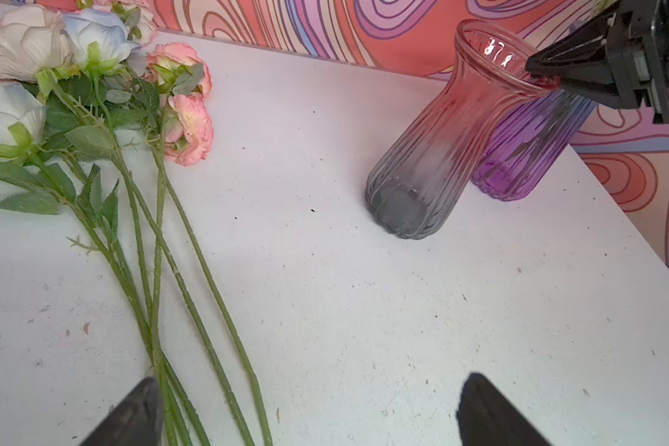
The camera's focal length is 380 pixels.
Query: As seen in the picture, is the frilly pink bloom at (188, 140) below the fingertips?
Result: no
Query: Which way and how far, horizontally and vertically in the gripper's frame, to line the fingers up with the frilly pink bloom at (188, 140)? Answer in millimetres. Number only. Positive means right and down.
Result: -122, 55
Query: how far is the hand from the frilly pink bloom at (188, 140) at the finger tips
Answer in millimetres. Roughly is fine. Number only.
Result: 346
